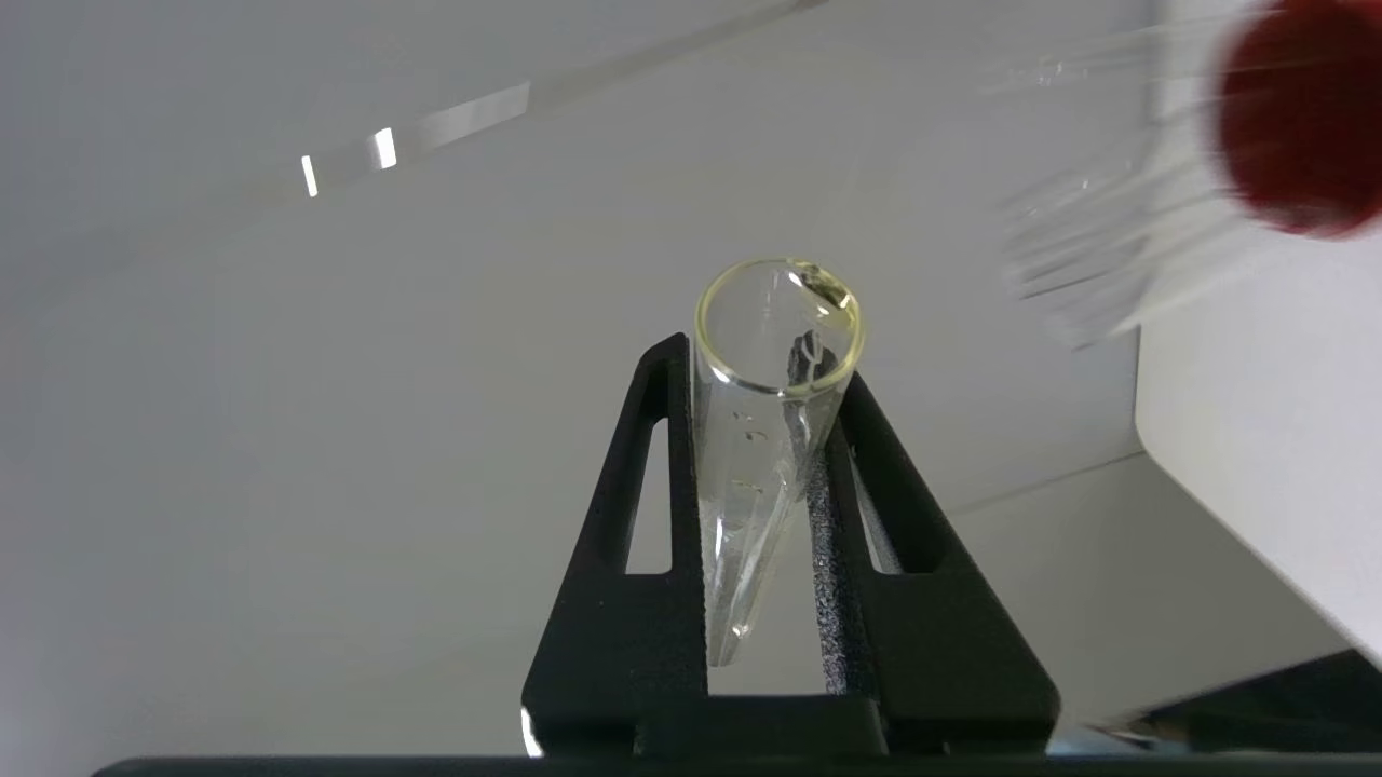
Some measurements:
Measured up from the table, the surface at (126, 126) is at 21.1 inches.
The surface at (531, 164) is 14.0 inches above the table.
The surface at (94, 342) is 25.3 inches above the table.
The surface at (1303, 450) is 0.0 inches above the table.
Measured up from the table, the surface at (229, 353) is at 22.6 inches.
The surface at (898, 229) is 6.4 inches above the table.
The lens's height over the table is 11.4 inches.
